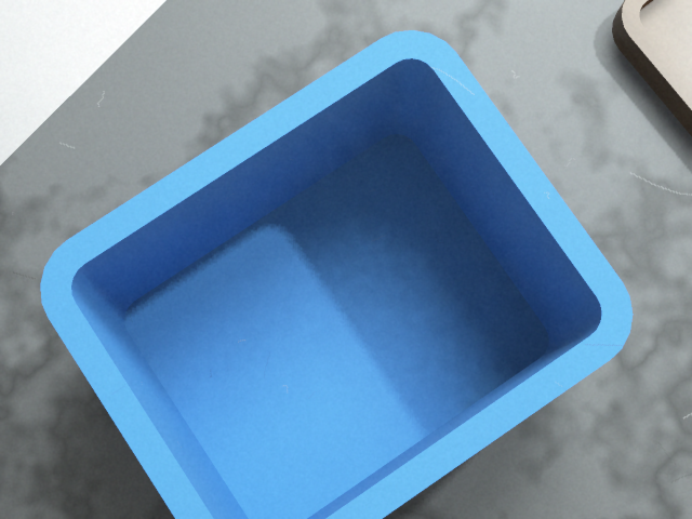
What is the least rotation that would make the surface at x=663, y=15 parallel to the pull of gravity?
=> 90°
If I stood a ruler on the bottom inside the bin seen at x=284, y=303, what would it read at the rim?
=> 78mm
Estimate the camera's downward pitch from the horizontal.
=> 80°
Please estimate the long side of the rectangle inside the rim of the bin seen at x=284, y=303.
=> 122mm
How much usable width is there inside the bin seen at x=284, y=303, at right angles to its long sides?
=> 96mm
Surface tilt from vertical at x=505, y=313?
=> 90°
